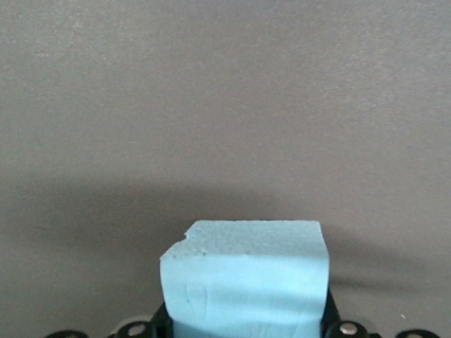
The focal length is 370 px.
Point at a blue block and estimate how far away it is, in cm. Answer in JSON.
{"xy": [243, 282], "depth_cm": 12.9}
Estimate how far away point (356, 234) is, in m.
0.196
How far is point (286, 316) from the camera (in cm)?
12.8
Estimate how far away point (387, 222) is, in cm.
19.5
